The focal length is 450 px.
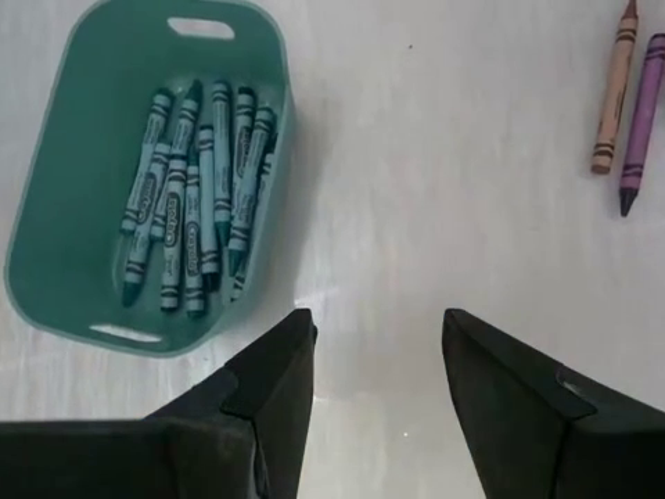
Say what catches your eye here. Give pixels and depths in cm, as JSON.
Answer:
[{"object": "trio", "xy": [651, 111], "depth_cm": 21.5}, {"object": "teal basket", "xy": [71, 236], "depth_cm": 22.1}]

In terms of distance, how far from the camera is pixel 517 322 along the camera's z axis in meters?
0.21

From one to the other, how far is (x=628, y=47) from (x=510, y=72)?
2.22 inches

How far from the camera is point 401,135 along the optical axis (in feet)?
0.79

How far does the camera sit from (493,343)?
8.4 centimetres

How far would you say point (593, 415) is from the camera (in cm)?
5.8

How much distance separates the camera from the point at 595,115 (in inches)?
8.90

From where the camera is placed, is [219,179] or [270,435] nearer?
[270,435]

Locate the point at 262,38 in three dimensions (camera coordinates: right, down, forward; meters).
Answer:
(-0.033, -0.099, 0.211)

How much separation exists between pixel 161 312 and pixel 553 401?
211mm

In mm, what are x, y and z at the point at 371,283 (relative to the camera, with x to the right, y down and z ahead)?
(20, 17, 227)

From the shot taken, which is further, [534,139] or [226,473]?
[534,139]

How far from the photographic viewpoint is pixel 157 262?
24.2 centimetres

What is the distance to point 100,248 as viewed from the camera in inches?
9.38

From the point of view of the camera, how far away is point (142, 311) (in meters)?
0.24

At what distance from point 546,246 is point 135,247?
0.21 metres

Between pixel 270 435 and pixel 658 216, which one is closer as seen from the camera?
pixel 270 435

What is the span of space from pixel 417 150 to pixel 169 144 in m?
0.14
